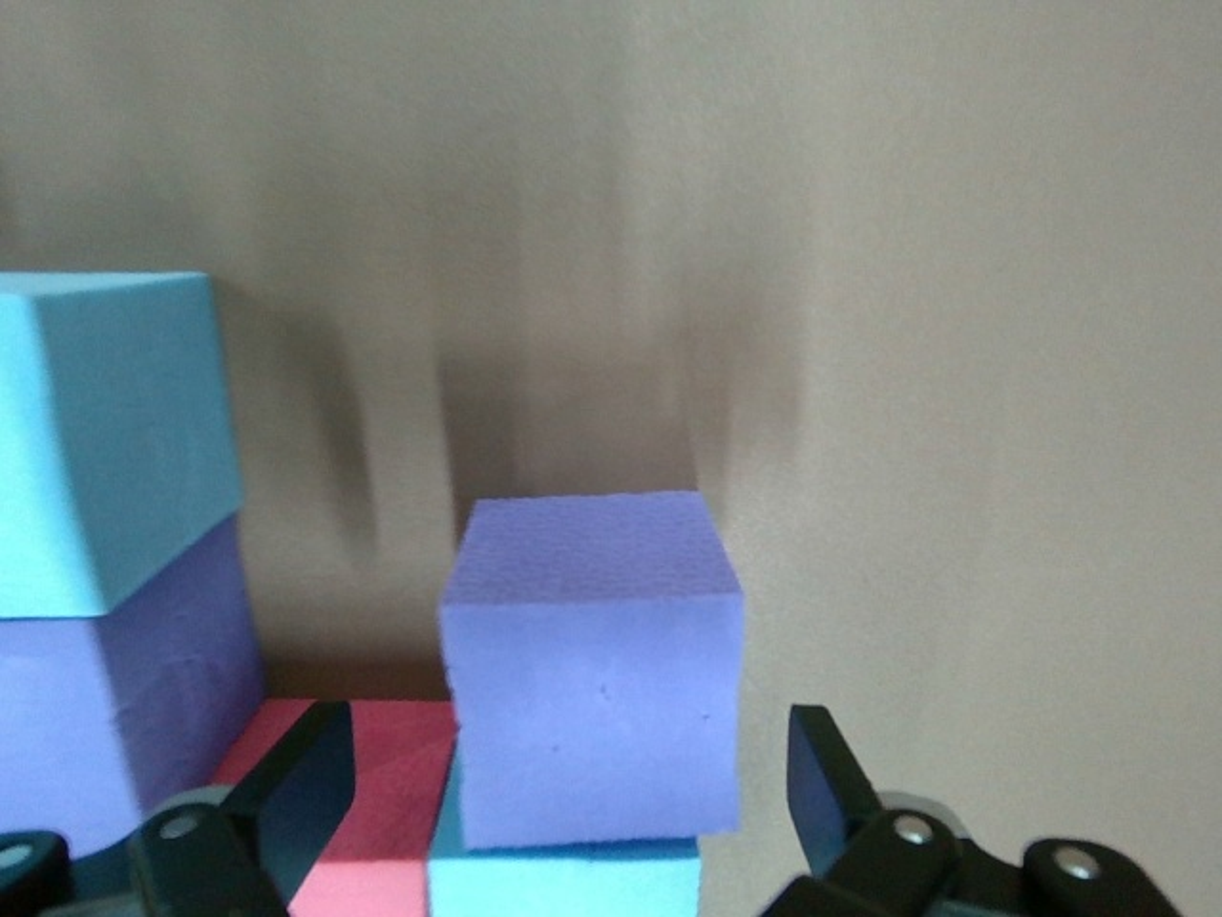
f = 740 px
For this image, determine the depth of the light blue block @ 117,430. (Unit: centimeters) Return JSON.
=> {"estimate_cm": 14.3}
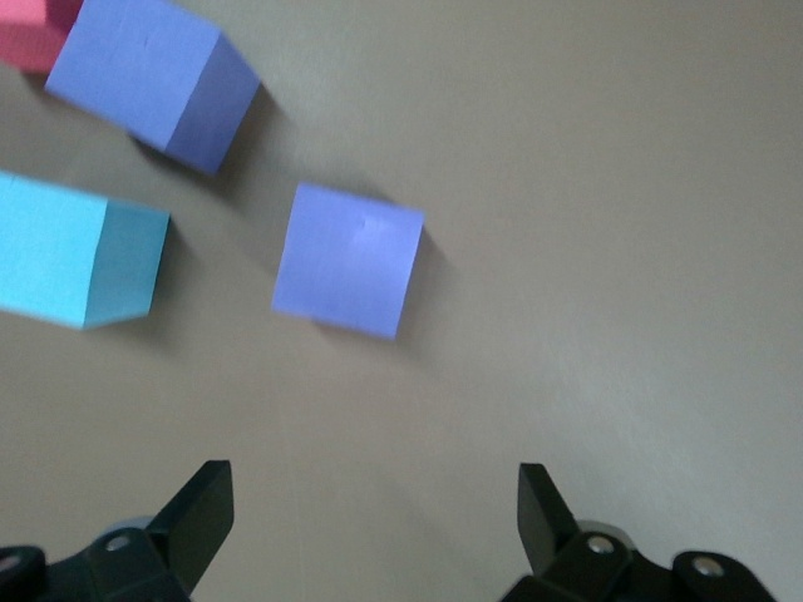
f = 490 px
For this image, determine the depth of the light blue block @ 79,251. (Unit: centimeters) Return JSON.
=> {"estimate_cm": 22.1}
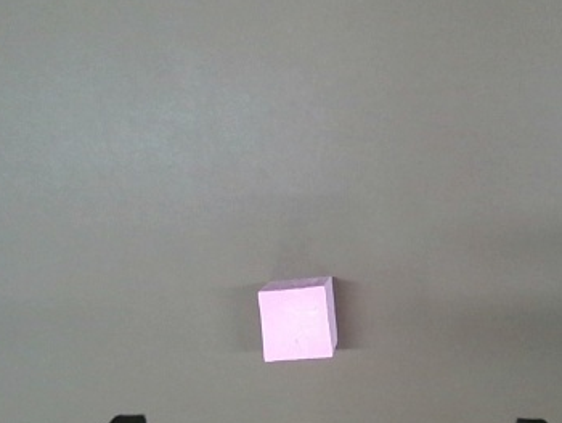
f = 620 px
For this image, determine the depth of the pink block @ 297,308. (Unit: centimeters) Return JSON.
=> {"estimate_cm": 53.5}
